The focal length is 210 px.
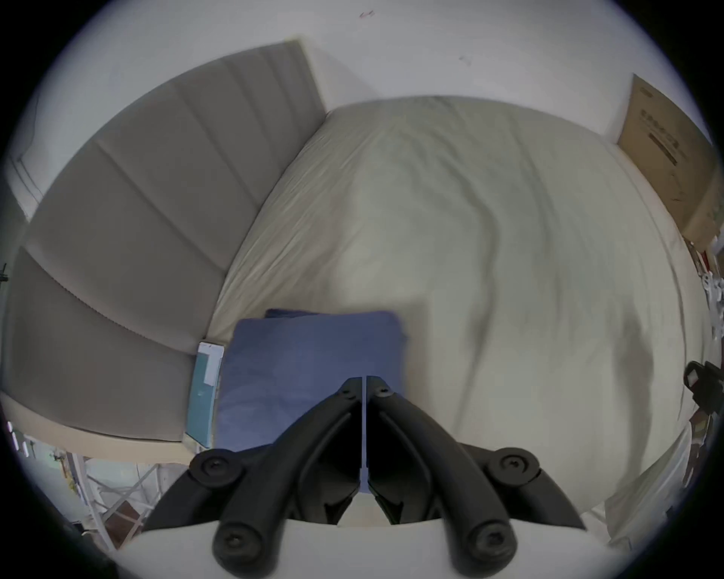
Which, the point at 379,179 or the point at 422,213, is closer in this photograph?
the point at 422,213

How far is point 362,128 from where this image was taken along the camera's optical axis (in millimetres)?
502

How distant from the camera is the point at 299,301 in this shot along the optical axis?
28.1cm

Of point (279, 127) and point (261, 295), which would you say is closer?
point (261, 295)

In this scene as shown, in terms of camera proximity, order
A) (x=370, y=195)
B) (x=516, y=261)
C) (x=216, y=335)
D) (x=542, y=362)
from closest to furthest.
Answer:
(x=542, y=362) < (x=516, y=261) < (x=216, y=335) < (x=370, y=195)

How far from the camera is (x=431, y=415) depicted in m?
0.188

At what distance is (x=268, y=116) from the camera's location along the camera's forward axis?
1.231ft

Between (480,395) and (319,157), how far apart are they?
1.868 ft

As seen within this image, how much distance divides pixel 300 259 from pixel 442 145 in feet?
1.302

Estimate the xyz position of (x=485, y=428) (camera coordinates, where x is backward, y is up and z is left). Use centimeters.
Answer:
(-16.8, -14.2, -12.8)

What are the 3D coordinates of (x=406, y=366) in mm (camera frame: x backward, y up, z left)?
(-218, -81, -48)

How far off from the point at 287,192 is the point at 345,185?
137 millimetres

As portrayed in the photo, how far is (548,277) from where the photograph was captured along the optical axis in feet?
0.723

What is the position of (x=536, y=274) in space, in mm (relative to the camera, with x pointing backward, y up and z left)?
(-226, 21, -234)

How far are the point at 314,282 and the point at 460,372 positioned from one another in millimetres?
214

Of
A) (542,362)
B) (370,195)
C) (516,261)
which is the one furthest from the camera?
(370,195)

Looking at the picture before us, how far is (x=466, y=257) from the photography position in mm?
259

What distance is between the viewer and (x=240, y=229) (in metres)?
0.376

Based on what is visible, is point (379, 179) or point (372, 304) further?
point (379, 179)

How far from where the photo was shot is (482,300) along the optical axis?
230 mm

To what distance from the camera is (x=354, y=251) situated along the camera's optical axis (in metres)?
0.299

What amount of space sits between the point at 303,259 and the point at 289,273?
29 millimetres

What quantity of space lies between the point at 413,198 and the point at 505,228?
15.3 cm
